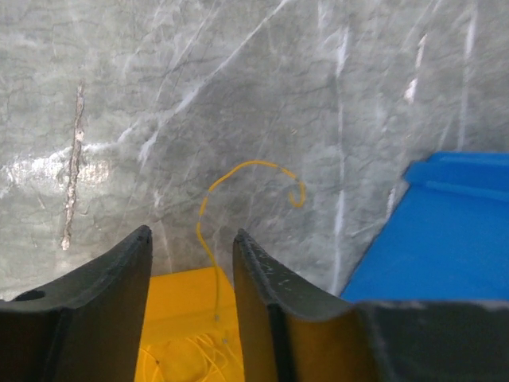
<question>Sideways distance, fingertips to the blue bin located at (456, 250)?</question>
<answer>Approximately 146 millimetres right.</answer>
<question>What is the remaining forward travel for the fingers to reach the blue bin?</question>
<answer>16 millimetres from the fingertips.</answer>
